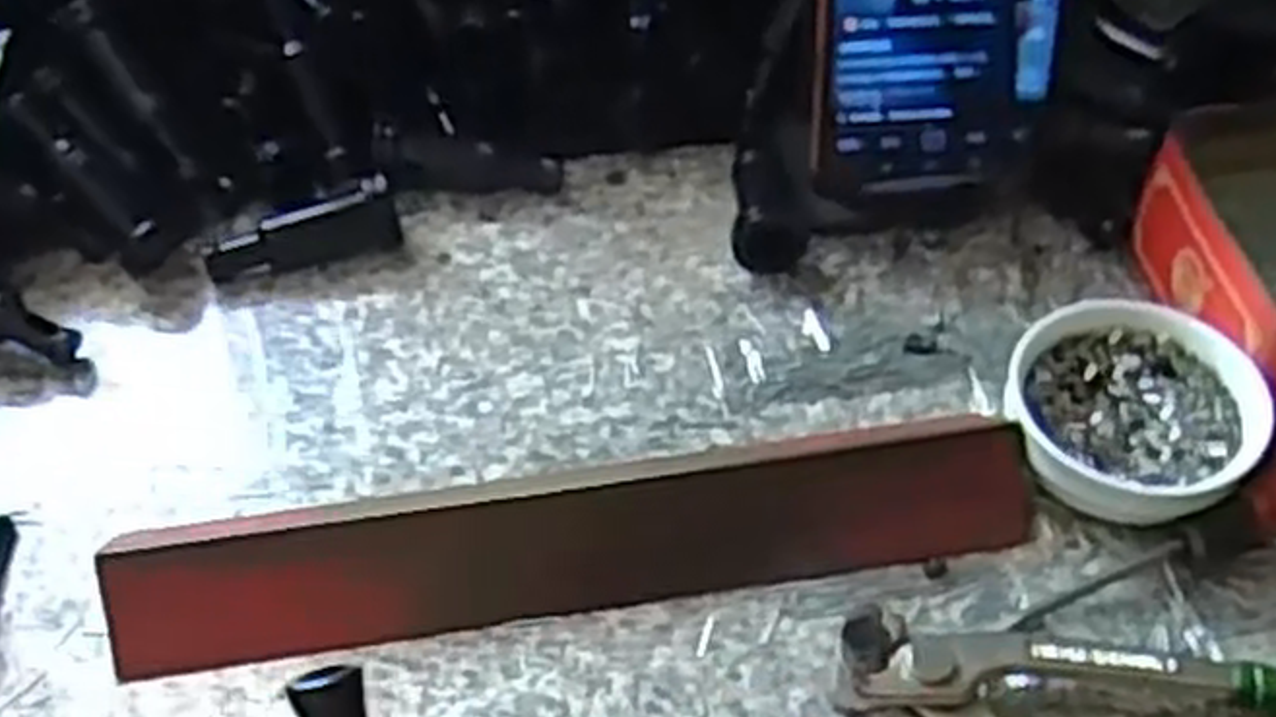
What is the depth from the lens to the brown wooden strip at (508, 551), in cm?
40.6
